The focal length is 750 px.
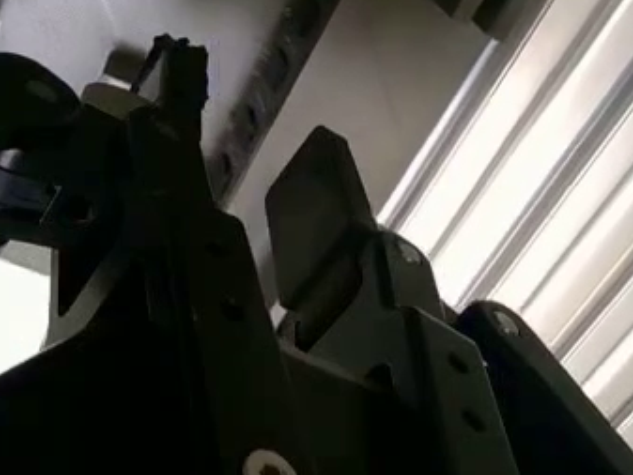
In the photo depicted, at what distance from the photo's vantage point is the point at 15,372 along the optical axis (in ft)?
0.234

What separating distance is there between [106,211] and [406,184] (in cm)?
13.2

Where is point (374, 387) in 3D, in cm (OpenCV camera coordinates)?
(0.7, 1.8, 9.4)

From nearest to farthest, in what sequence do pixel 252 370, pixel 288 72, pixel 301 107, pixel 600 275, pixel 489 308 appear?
pixel 252 370, pixel 489 308, pixel 288 72, pixel 301 107, pixel 600 275

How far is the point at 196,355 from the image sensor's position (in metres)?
0.072

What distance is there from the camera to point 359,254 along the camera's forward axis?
0.122 metres

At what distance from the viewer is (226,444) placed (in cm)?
6.5

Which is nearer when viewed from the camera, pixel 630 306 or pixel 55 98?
pixel 55 98

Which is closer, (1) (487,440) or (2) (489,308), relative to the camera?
(1) (487,440)

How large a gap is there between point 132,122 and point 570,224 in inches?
6.55

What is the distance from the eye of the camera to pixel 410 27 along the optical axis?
0.613ft

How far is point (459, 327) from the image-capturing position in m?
0.118

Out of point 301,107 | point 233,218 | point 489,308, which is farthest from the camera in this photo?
point 301,107

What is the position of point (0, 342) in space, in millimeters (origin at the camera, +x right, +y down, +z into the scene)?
(-103, 35, 236)

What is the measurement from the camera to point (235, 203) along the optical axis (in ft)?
0.671

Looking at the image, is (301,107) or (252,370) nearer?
(252,370)

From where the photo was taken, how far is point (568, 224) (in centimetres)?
23.8

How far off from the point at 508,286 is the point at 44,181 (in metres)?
0.181

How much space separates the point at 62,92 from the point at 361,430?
2.43 inches

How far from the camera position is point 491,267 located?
243 millimetres

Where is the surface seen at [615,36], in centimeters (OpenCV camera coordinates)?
(7.9, -5.4, 20.4)

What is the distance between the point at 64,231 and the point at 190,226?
23 mm
